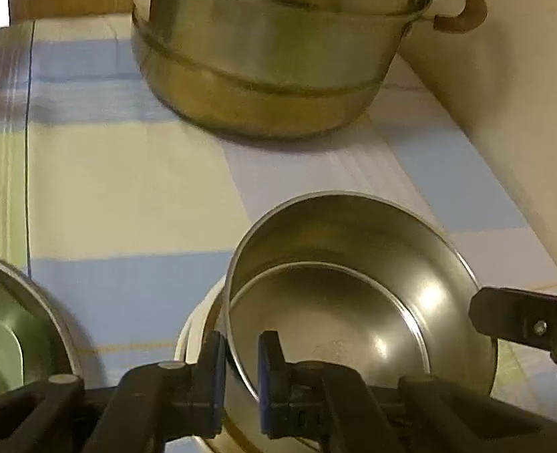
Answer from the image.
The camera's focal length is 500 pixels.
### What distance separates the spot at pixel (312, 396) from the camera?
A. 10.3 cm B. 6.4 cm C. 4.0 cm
A.

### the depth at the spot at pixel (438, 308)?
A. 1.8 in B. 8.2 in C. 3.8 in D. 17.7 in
B.

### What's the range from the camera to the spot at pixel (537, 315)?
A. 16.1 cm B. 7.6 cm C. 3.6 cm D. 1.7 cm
A.

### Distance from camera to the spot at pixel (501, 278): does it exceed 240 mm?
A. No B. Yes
B.

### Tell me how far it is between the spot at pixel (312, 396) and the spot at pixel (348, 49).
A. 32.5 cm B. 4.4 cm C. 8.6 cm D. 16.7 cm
A.

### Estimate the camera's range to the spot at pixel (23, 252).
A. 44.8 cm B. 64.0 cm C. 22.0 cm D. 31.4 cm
D.

